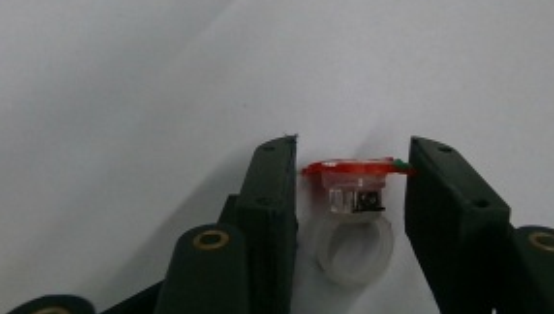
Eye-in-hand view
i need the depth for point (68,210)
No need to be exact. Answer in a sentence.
The depth of point (68,210) is 11 cm.
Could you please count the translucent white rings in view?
One
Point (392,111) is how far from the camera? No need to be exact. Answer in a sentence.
The distance from the camera to point (392,111) is 13 cm.
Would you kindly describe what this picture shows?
Two dark gripper jaws are on either side of a small object with a red top and a clear part, next to a translucent white ring on a plain white surface.
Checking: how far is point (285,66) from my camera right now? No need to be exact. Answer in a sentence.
From the viewpoint of this photo, point (285,66) is 13 cm away.
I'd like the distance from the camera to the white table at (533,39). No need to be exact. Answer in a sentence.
Along the camera's viewing axis, the white table at (533,39) is 14 cm out.
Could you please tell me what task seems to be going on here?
Gripping a small object
